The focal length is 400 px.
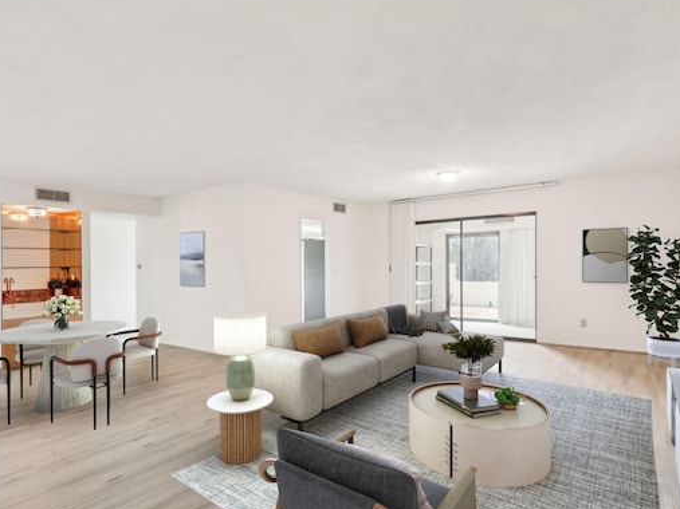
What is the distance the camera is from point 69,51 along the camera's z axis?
2.27 m

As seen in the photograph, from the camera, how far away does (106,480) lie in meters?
2.48

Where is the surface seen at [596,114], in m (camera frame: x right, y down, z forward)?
(2.16, -1.18, 3.46)

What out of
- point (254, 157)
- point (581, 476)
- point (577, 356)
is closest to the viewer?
point (581, 476)

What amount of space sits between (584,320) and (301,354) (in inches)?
196

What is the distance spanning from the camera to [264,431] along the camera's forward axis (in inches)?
127

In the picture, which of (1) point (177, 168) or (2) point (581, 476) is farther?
(1) point (177, 168)

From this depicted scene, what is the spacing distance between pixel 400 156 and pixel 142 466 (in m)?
3.91

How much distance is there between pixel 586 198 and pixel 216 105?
220 inches

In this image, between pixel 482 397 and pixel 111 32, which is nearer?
pixel 111 32

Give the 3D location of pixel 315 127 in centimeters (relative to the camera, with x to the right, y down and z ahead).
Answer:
(-23, -116, 368)

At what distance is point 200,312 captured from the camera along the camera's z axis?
6.31m

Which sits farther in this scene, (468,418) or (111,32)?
(468,418)

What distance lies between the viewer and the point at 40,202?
5639mm

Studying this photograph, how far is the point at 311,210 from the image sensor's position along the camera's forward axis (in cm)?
714

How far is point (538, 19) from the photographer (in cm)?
208

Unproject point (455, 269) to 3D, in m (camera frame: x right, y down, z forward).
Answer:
(2.16, 0.30, 7.55)

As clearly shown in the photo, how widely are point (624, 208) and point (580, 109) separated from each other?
3371 millimetres

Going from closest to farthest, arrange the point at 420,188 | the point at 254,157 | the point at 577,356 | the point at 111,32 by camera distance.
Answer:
1. the point at 111,32
2. the point at 254,157
3. the point at 577,356
4. the point at 420,188

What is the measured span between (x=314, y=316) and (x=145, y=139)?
4.33 meters

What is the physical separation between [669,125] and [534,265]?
3340mm

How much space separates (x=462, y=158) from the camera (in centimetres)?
485

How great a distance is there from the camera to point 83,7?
6.18 ft
